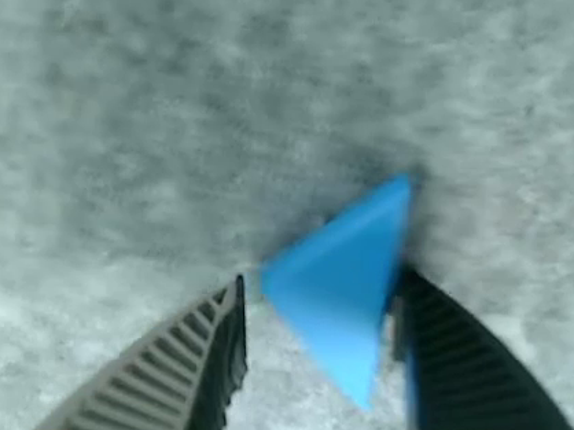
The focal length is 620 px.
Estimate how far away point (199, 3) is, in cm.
10.5
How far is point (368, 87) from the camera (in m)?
0.11
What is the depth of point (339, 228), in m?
0.11
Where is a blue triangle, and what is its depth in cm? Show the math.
Pixel: (327, 285)
Edge pixels: (265, 266), (389, 292)
Apparent size = √((389 − 265)² + (292 − 266)²) = 127 px
True size ≈ 2.4 cm
Distance from the camera = focal length × true size ÷ apparent size = 620 × 2.4 ÷ 127 = 11.7 cm
